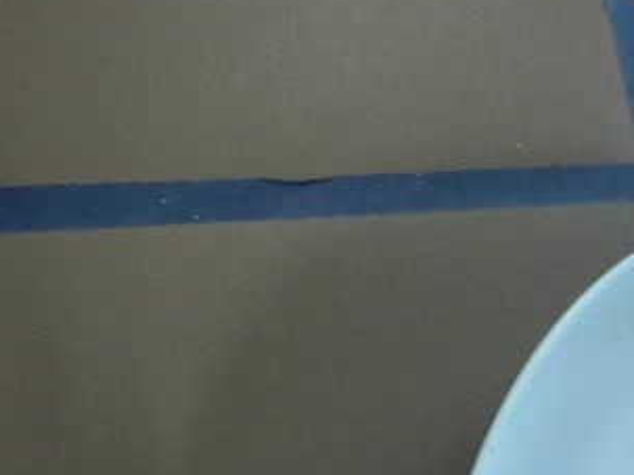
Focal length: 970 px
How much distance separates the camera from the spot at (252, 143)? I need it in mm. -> 217 millimeters
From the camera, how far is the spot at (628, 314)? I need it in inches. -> 8.0 inches
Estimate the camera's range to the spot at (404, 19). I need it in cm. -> 23.5 centimeters
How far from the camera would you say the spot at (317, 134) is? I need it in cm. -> 22.2 centimeters
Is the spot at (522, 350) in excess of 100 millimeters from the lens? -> Yes
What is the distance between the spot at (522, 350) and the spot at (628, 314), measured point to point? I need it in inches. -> 1.1 inches
